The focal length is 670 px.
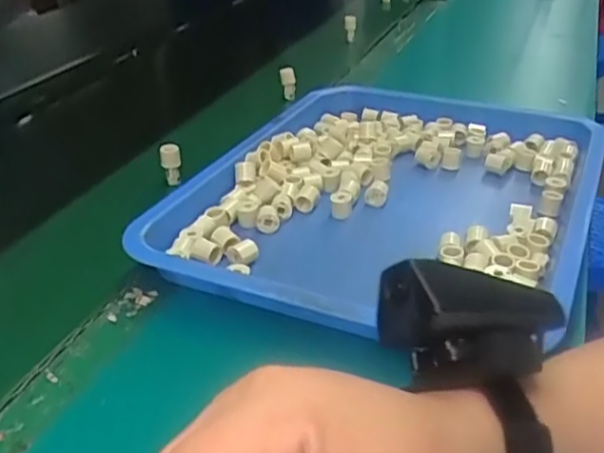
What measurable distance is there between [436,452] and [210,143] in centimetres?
89.6

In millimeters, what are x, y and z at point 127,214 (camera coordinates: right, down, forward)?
(-191, -13, 744)

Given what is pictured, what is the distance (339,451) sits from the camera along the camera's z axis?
0.564 feet

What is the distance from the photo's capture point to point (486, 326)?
0.743 ft

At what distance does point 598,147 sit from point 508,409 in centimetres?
58.7

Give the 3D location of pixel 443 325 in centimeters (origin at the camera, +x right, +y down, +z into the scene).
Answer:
(4.6, 3.2, 21.9)

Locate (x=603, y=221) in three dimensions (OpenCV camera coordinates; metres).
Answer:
(0.549, -0.010, 1.215)

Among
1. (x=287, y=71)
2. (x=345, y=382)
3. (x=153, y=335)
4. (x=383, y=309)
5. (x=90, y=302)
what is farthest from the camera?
(x=287, y=71)

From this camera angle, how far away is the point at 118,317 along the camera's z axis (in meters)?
0.52

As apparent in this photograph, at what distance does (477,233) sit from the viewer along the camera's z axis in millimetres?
556

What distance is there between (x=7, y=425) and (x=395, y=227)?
0.36 meters

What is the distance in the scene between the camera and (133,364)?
470 millimetres

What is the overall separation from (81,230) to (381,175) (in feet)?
1.11

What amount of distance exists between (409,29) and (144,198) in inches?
30.23

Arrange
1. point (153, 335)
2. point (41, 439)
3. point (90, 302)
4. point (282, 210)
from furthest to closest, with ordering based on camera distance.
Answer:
point (90, 302) > point (282, 210) > point (153, 335) > point (41, 439)

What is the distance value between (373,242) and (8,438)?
0.34 m

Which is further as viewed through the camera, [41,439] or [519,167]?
[519,167]

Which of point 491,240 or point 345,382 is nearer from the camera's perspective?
point 345,382

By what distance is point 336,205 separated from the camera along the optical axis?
0.62 metres

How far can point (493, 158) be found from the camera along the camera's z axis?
27.56 inches

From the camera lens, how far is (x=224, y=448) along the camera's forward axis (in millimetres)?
164

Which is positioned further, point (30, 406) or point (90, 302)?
point (90, 302)

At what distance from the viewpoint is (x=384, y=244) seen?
0.63 m
